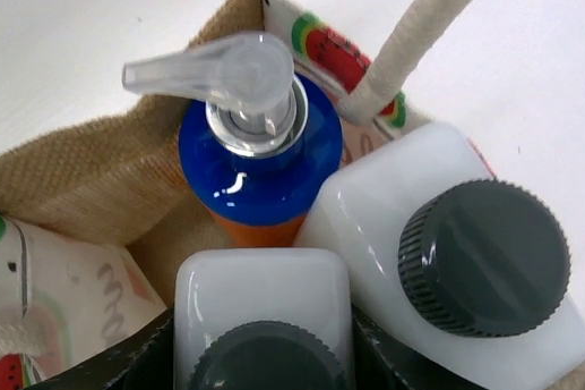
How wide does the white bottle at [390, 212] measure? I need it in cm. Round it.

4

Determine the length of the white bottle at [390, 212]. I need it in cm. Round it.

8

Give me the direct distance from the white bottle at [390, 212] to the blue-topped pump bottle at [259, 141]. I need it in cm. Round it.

4

